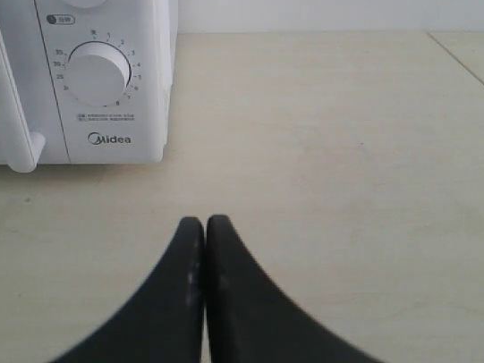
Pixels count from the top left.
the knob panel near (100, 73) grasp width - 0.045 m.
